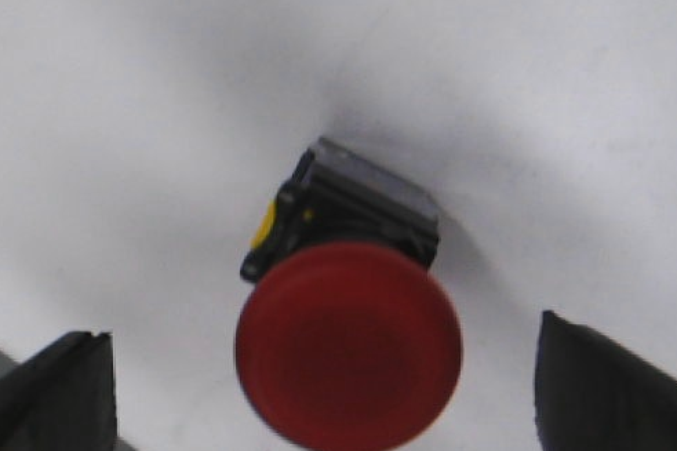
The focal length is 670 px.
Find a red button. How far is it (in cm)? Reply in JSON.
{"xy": [348, 348], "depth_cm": 11.1}
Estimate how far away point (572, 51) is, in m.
0.169
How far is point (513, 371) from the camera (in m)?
0.199
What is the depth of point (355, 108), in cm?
17.5
